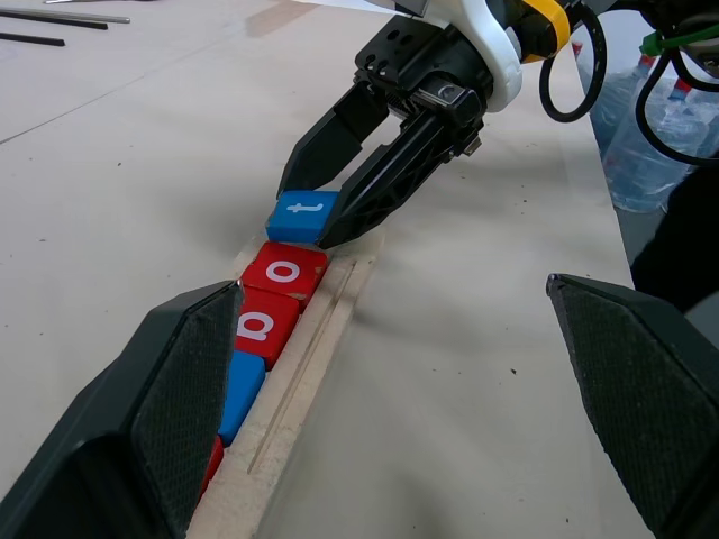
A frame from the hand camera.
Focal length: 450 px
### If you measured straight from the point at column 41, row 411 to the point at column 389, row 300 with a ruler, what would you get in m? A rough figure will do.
About 0.13 meters

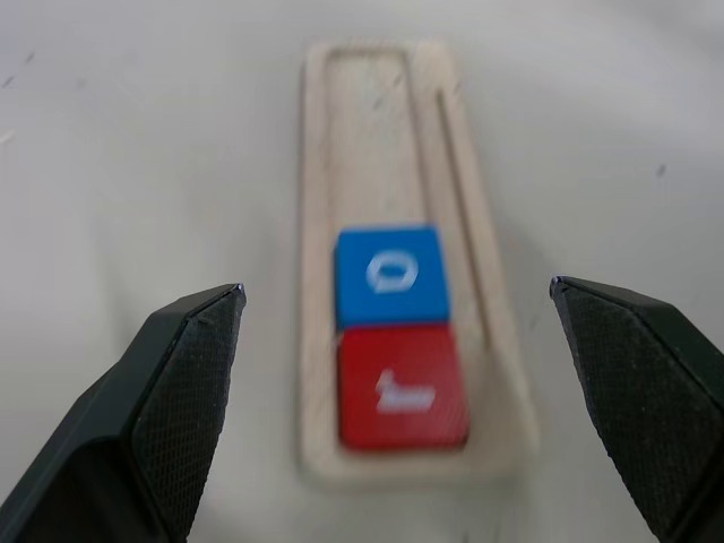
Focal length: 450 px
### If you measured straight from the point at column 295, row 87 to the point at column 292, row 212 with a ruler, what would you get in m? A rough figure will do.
About 0.07 meters

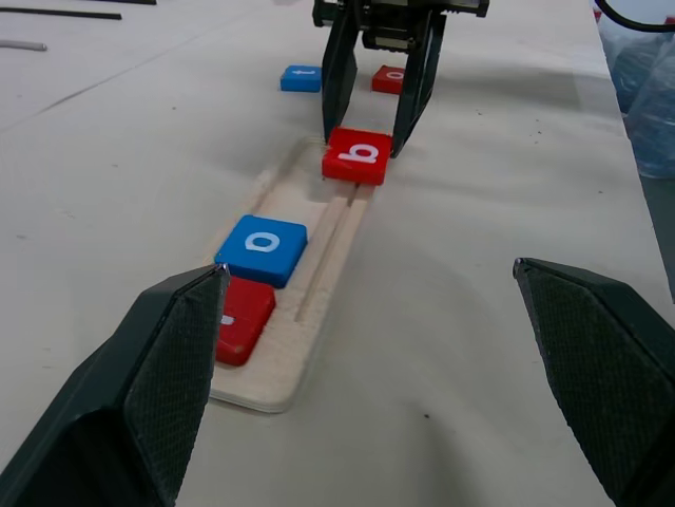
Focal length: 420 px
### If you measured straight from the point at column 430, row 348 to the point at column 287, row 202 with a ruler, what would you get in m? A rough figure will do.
About 0.10 meters

